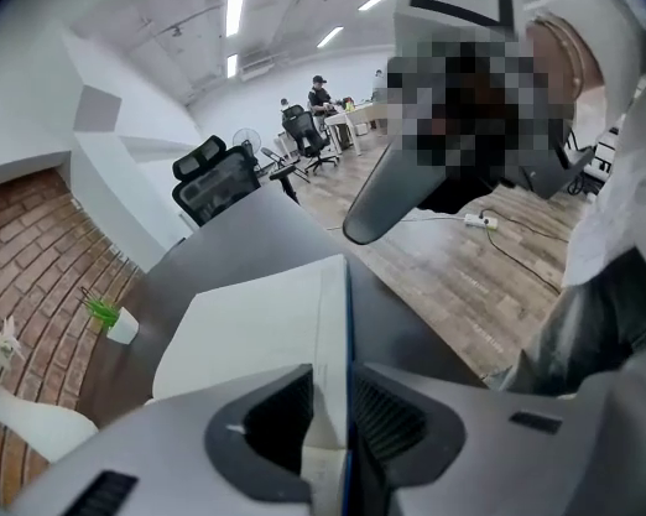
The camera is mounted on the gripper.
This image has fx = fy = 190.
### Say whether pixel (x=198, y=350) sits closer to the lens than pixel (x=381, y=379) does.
No.

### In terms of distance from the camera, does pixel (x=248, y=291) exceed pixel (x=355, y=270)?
Yes.

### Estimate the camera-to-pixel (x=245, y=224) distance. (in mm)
365 mm.

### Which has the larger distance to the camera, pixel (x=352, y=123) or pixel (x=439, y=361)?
Pixel (x=352, y=123).

